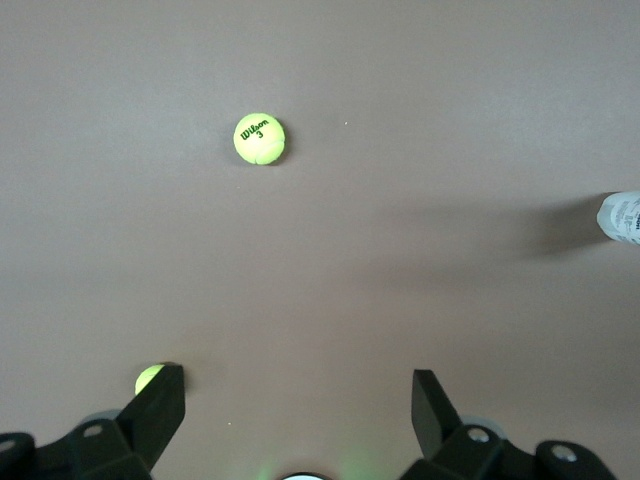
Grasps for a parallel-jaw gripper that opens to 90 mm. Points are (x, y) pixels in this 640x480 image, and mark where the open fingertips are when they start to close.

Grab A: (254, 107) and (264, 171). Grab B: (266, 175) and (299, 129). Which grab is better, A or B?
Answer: A

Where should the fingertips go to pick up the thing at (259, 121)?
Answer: [[251, 169], [270, 108]]

